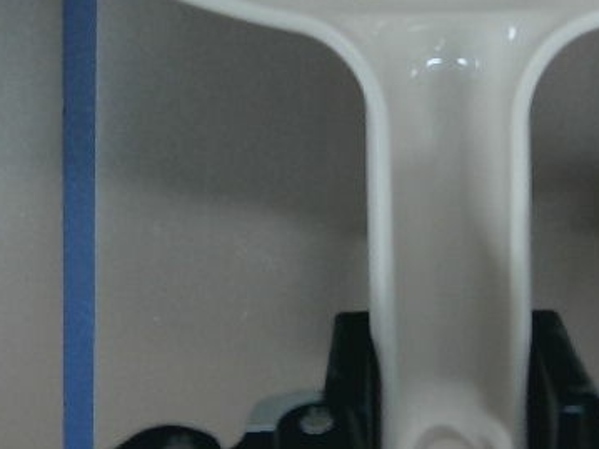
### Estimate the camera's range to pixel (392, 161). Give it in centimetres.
14.6

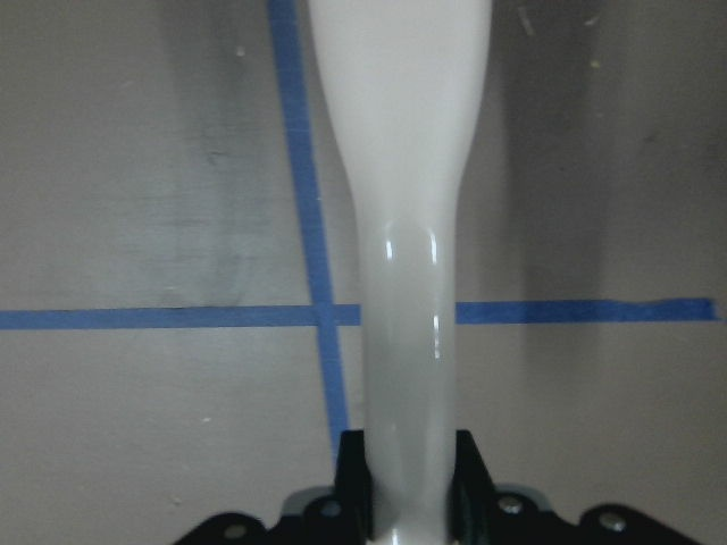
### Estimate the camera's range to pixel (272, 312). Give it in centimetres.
23.1

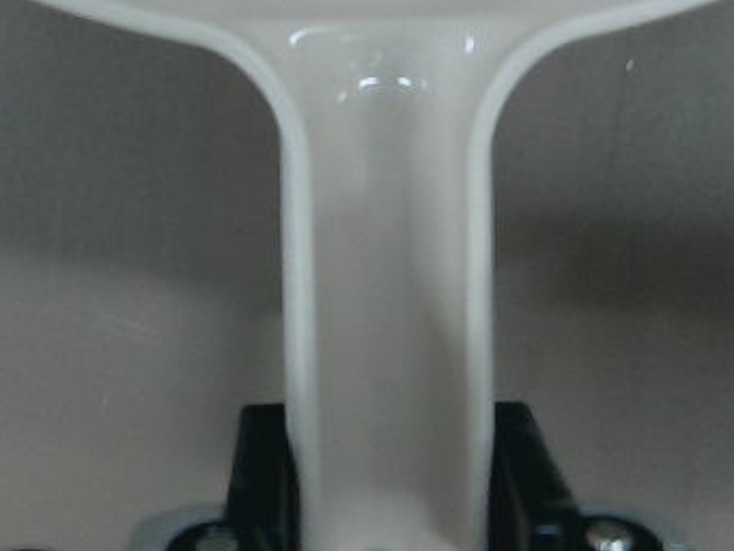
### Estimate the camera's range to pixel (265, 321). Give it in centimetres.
22.8

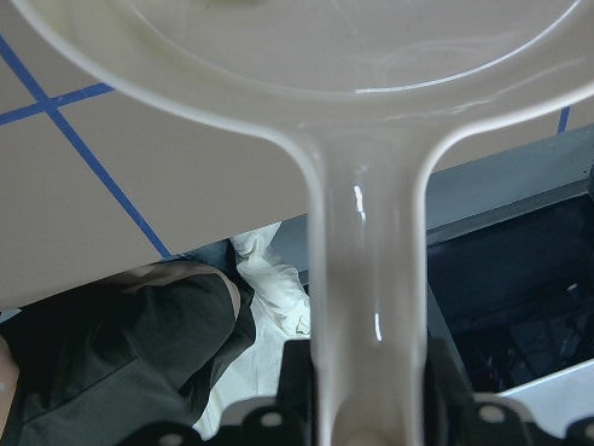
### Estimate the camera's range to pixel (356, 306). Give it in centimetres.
14.1

